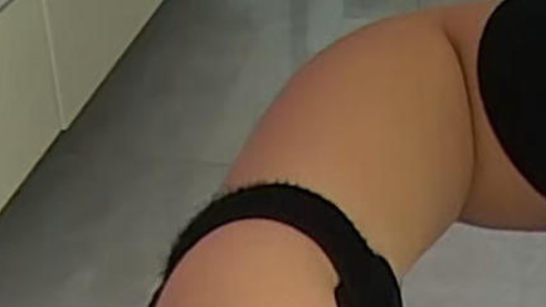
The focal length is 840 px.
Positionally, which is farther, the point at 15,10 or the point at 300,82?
the point at 15,10

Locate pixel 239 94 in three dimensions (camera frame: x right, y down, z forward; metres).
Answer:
(-0.064, -0.111, 1.586)

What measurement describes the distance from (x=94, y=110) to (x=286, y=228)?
1.284 m

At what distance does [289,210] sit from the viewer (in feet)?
0.809

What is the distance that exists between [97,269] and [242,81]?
53.7 centimetres

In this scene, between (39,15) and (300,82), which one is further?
(39,15)

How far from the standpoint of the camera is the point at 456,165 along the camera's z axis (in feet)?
1.093

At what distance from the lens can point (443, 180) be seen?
1.094 ft

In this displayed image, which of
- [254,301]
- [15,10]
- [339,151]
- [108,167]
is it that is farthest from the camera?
[108,167]

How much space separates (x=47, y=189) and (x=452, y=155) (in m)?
1.143

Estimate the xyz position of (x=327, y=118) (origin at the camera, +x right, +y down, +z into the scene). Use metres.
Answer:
(0.021, -0.013, 0.328)

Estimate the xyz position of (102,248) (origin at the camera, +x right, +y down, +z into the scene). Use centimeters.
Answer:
(-26.5, 14.8, 129.7)

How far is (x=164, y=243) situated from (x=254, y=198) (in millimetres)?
1153

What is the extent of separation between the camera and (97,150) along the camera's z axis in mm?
1498

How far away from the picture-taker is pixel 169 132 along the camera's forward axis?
1.466 m

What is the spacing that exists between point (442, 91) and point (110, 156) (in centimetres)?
124.5

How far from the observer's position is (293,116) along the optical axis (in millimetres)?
326

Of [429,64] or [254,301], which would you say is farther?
[429,64]

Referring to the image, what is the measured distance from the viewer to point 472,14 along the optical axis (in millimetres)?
358

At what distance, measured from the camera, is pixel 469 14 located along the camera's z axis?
1.177 ft

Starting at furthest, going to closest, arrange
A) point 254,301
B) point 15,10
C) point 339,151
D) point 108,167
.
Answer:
point 108,167 → point 15,10 → point 339,151 → point 254,301

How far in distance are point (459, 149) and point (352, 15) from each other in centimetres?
196.4

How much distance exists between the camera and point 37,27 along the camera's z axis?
0.992 m
